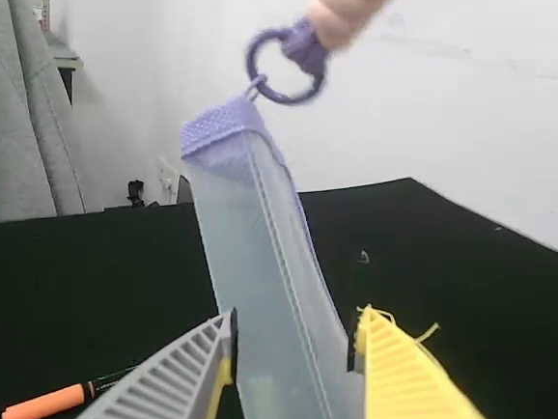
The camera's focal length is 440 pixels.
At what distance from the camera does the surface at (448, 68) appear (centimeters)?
75.3 centimeters.
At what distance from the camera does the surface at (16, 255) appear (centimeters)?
37.3 centimeters.
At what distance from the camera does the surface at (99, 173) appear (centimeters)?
177.8 centimeters.
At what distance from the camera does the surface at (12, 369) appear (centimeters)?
28.0 centimeters.
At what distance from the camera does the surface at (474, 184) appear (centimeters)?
74.5 centimeters.
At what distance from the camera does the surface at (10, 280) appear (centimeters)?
34.6 centimeters.
